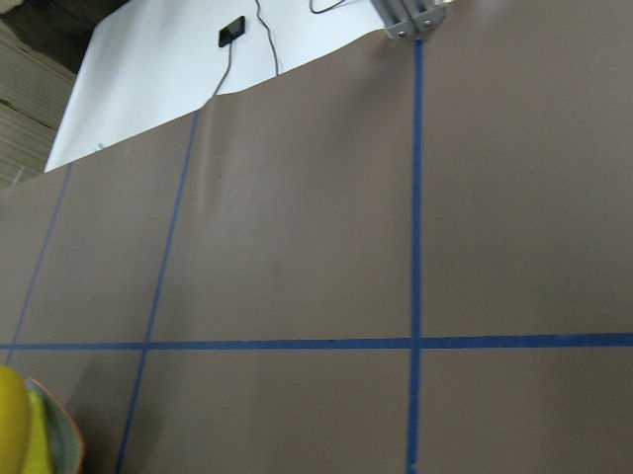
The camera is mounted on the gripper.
Q1. Out of the point at (485,153) and the point at (94,398), which is closer in?
A1. The point at (485,153)

Q2. The point at (269,424) and the point at (184,158): which of them is farther from the lens?
A2. The point at (184,158)

Q3. If you measured from the camera, how much farther would the point at (219,195) be than the point at (480,111) (centimetres)?
A3. 24.2 cm

Q4. Find the distance between the point at (171,243) and the camera. Use centimetres.
A4. 76.5 cm

